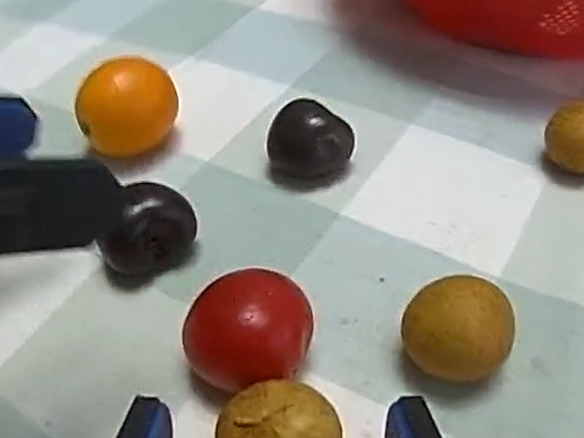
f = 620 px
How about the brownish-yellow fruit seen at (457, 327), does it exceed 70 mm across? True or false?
False

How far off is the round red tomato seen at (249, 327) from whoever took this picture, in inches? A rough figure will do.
Maybe 6 in.

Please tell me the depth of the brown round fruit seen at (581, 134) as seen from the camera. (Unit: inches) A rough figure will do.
Depth: 7 in.

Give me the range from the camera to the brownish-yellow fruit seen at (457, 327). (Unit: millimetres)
Its depth is about 142 mm.

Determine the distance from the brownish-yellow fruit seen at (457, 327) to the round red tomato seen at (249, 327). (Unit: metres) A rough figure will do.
About 0.05 m apart.

